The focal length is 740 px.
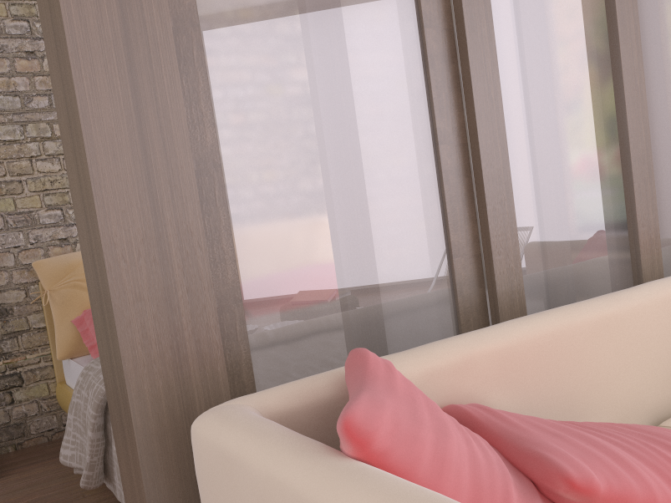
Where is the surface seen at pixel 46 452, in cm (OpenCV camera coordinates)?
(-148, 103, 385)

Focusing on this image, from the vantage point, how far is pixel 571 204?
2.13m

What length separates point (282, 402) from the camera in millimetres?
1337

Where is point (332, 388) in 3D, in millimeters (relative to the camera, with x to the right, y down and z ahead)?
(-6, 258, 1387)

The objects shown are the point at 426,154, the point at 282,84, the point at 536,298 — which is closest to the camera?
the point at 282,84

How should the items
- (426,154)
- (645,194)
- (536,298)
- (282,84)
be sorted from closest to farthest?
1. (282,84)
2. (426,154)
3. (536,298)
4. (645,194)

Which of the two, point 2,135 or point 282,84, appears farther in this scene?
point 2,135

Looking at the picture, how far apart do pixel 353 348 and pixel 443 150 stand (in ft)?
1.86

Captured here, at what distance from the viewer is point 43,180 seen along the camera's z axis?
4.05 metres

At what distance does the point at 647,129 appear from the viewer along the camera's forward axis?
2.20 meters

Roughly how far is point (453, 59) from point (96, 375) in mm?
1804

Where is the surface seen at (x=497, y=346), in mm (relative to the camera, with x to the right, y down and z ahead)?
(349, 204, 1578)

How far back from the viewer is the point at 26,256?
4.00 m

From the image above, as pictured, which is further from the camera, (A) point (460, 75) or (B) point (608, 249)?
(B) point (608, 249)

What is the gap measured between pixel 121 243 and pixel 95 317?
224 mm

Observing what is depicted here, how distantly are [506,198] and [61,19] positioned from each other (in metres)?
1.17

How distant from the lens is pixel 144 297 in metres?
1.44

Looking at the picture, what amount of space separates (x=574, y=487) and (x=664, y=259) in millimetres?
1411

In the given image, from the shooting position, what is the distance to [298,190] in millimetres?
1738

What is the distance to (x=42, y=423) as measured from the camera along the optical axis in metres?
4.03

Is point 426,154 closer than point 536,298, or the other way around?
point 426,154

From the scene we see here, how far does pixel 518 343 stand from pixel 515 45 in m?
0.87

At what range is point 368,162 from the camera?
6.02 feet
